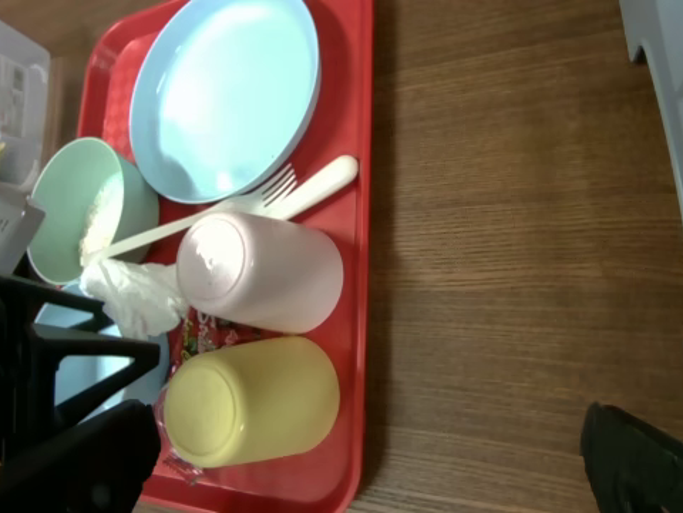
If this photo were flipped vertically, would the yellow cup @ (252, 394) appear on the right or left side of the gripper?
left
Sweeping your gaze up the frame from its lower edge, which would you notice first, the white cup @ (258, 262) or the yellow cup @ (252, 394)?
the yellow cup
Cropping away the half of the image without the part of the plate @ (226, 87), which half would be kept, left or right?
left
